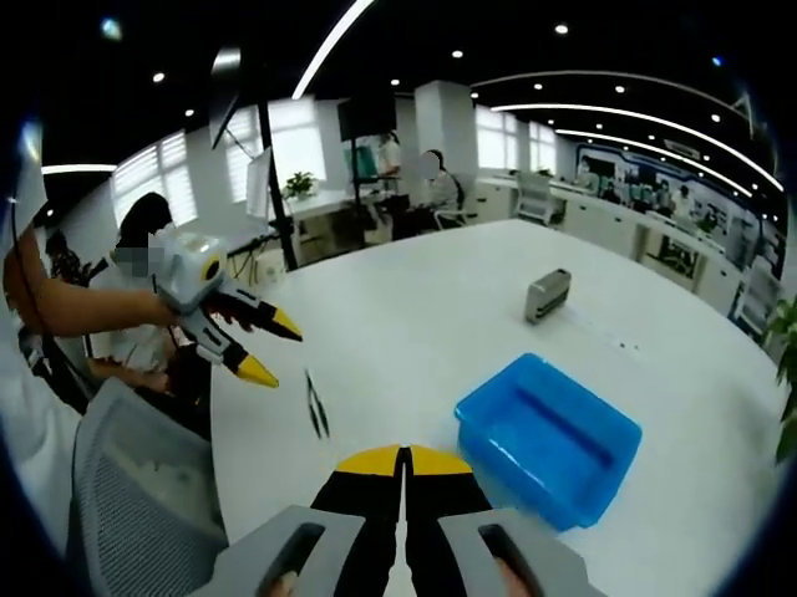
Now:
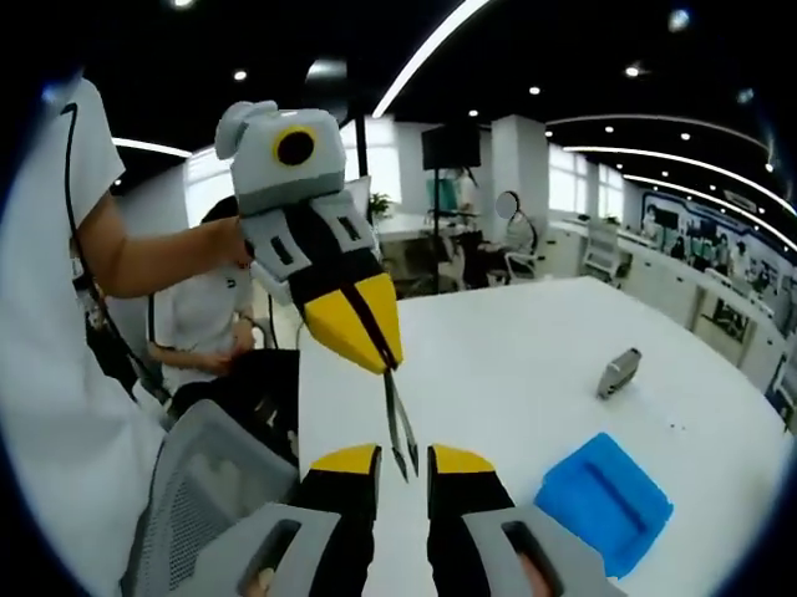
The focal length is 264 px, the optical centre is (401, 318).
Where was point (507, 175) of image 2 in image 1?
[432, 139]
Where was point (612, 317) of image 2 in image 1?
[539, 250]
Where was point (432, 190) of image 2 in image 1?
[350, 160]
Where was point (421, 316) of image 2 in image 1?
[332, 274]
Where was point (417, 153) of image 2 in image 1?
[335, 127]
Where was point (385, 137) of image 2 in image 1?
[304, 117]
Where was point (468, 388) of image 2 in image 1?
[375, 331]
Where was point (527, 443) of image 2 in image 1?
[443, 377]
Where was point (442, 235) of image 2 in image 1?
[366, 203]
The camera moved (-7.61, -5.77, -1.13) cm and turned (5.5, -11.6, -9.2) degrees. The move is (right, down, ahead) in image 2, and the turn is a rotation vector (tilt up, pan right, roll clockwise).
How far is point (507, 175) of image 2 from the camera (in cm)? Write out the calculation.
Same point in image 1: (432, 139)
Lens distortion: too large to triangulate
Estimated depth: about 330.0 cm
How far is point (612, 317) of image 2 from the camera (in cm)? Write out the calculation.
Same point in image 1: (539, 250)
Lens distortion: too large to triangulate
Estimated depth: about 61.0 cm
